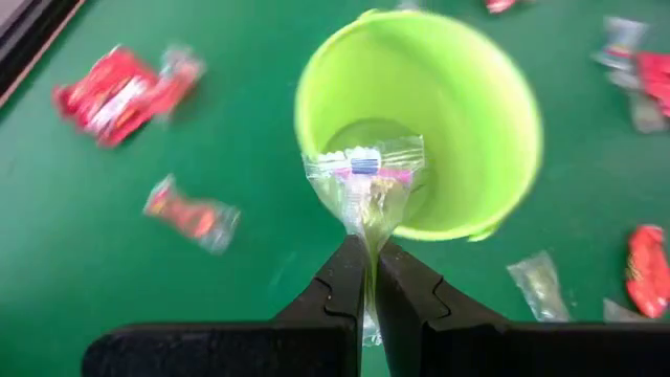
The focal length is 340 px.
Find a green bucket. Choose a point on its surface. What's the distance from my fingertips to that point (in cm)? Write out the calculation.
Where the fingertips would meet: pixel (369, 251), depth ≈ 11.0 cm
Green bucket: pixel (408, 74), depth ≈ 26.4 cm
Forward = object depth − fingertip depth = 26.4 − 11.0 = 15.4 cm
Right of the fingertips ≈ 4.5 cm
Down from the fingertips ≈ -11.0 cm
Total distance = √(forward² + right² + down²) = √(15.4² + 4.5² + (-11.0)²) = 19.5 cm
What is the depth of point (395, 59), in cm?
25.0
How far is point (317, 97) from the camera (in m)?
0.222
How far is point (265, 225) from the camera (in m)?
0.285
